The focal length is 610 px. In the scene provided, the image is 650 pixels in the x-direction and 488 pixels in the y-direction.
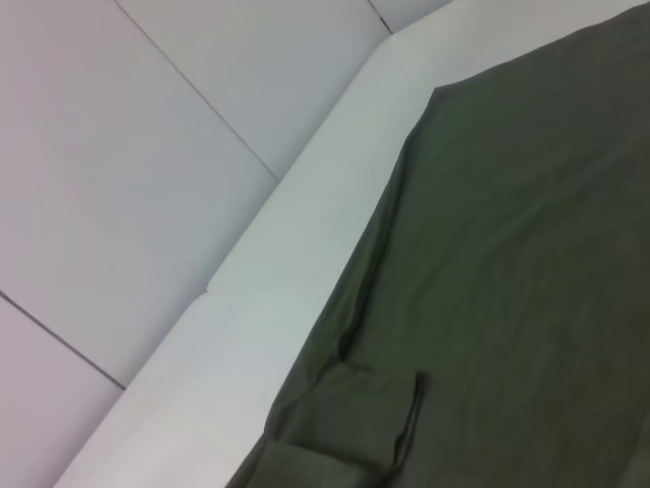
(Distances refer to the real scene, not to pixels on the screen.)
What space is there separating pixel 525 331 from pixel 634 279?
0.225 feet

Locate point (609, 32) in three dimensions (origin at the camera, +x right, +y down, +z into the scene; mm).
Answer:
(264, -203, 587)

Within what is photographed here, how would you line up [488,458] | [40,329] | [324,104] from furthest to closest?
[324,104] > [40,329] > [488,458]

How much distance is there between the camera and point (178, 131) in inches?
34.63

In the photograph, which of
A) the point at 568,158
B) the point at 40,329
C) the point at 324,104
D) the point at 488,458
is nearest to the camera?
the point at 488,458

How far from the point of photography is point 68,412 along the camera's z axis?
76.2 cm

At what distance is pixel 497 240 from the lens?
47.1 centimetres

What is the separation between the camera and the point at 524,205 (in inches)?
18.86

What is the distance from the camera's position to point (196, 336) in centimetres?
75.7

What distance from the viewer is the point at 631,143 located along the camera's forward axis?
1.469 feet

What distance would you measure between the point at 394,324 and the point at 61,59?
0.575 m

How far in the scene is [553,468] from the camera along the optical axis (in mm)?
306

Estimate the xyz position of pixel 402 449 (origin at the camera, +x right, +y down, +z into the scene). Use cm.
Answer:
(4.4, 12.4, 37.9)

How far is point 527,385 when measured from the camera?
353 mm

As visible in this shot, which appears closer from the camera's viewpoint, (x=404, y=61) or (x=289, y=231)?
(x=289, y=231)

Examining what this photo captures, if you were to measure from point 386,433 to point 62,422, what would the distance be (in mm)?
520

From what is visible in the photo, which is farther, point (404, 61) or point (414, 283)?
point (404, 61)

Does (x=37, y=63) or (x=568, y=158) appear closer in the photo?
(x=568, y=158)

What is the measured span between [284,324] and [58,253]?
334 millimetres

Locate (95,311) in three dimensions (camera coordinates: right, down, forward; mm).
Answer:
(-300, 83, 792)

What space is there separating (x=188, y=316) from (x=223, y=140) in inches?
10.82

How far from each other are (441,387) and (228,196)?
59.9 cm

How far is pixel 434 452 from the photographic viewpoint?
0.363 meters
